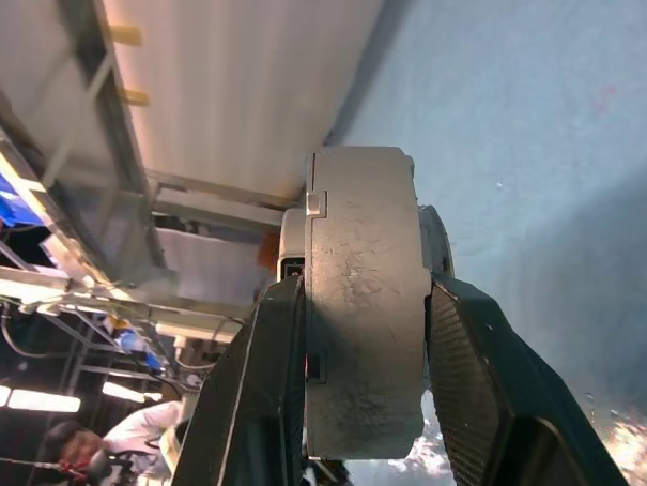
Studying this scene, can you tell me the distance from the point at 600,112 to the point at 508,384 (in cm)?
16.1

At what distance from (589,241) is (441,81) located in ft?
0.70

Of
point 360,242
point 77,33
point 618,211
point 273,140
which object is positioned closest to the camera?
point 360,242

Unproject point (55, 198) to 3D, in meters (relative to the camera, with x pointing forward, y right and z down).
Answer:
(0.515, -0.335, -0.055)

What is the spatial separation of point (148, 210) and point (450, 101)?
81.1cm

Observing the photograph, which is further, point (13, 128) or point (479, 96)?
point (13, 128)

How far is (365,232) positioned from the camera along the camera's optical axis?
93 mm

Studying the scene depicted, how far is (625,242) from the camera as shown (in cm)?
15.2

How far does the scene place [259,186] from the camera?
3.109 ft

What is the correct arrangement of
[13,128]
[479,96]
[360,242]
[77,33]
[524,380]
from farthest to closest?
[77,33] → [13,128] → [479,96] → [360,242] → [524,380]

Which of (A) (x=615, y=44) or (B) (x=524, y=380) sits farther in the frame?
(A) (x=615, y=44)

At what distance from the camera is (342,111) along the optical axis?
75.7cm

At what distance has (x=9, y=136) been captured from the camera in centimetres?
39.7

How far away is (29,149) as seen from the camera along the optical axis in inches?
17.19

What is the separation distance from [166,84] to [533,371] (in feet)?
2.62

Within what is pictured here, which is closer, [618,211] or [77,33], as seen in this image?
[618,211]

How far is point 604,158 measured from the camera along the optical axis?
168 millimetres

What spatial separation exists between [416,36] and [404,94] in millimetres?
57

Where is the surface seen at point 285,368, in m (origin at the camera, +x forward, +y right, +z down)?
(0.067, -0.006, 0.020)

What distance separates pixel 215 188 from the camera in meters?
0.97

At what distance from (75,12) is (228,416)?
23.55 inches

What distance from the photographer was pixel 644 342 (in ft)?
0.45

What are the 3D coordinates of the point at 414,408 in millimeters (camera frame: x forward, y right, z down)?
(89, 19, 35)
